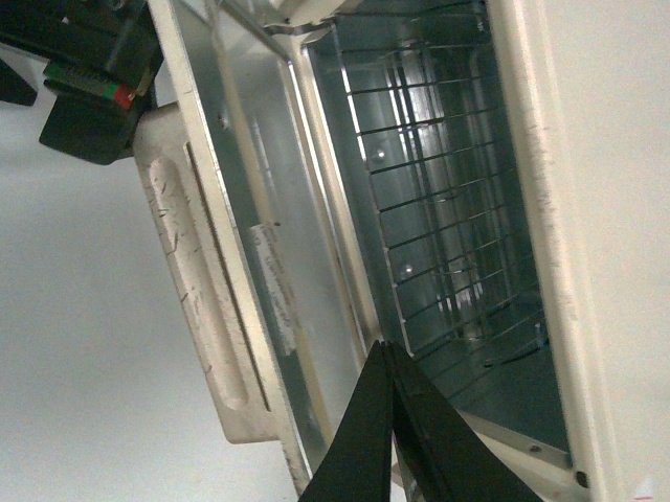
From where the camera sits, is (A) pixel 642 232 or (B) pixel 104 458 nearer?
(A) pixel 642 232

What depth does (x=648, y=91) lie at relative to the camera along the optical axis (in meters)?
0.20

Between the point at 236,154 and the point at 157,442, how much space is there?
0.23 meters

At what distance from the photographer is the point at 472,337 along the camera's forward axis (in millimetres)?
350

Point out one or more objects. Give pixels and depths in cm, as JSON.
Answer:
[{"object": "handle", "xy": [195, 282], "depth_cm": 15.6}]

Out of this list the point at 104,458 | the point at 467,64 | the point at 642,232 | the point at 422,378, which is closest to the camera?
the point at 422,378

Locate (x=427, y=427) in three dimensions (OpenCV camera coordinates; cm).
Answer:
(1.6, 2.9, 7.1)

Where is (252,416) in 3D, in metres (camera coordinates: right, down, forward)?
(-0.032, 0.063, 0.161)

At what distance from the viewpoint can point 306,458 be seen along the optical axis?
15.8 centimetres

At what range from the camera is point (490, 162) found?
367mm

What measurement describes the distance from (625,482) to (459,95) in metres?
0.29

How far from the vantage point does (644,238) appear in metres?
0.19

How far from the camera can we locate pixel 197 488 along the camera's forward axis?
29.2cm

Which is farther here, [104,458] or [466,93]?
[466,93]

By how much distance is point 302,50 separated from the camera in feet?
0.89

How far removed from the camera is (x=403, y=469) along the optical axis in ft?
0.27

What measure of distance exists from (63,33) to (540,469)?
10.25 inches

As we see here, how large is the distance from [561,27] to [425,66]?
0.19 metres
